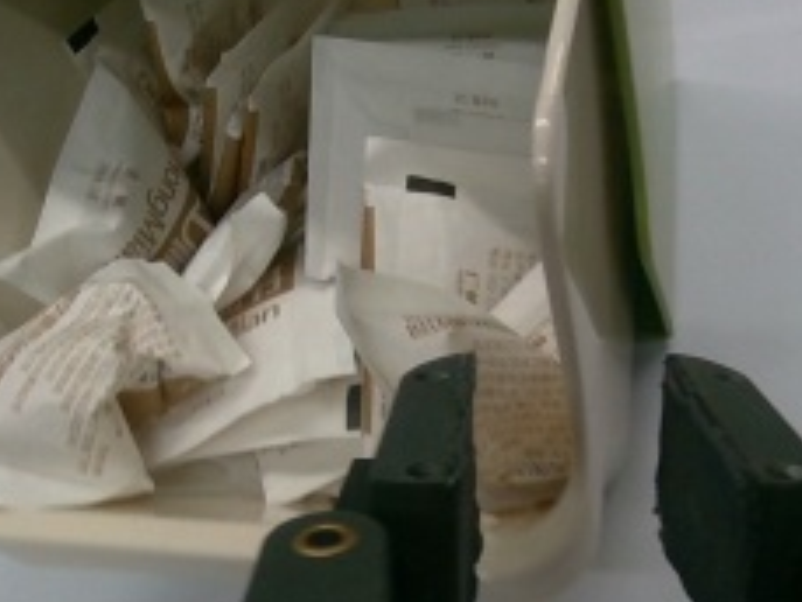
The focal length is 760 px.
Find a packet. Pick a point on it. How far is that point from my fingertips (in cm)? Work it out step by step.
Where the fingertips would meet: at (566, 414), depth ≈ 11.2 cm
Packet: at (19, 439), depth ≈ 13.7 cm
Ahead = object depth − fingertip depth = 13.7 − 11.2 = 2.5 cm
Right of the fingertips ≈ -9.7 cm
Down from the fingertips ≈ 0.6 cm
Straight-line distance = √(ahead² + right² + down²) = √(2.5² + (-9.7)² + 0.6²) = 10.0 cm
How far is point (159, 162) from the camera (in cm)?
18.1
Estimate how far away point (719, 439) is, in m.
0.08
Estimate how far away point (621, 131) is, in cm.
13.7
